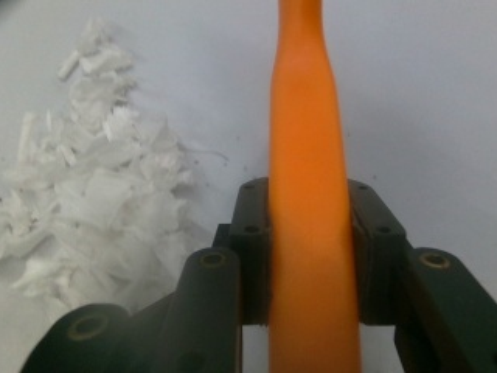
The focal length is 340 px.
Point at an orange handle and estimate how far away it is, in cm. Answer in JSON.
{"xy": [312, 311], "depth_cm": 7.7}
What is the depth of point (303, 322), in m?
0.076
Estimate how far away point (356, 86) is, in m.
0.186
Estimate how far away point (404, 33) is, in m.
0.197
